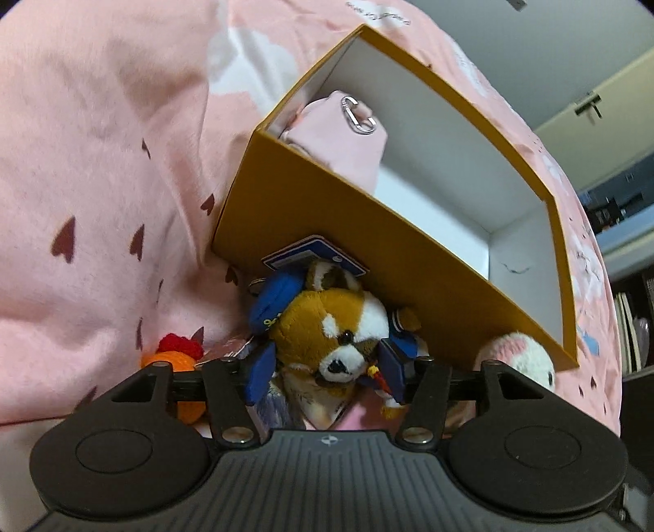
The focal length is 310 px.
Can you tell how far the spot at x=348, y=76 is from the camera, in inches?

10.3 in

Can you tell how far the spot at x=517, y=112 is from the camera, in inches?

65.4 in

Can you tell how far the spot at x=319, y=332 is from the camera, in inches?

6.0 in

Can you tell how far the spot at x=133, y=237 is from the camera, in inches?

4.3 in

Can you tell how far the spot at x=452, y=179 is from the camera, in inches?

13.2 in

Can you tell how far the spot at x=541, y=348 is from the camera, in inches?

5.8 in

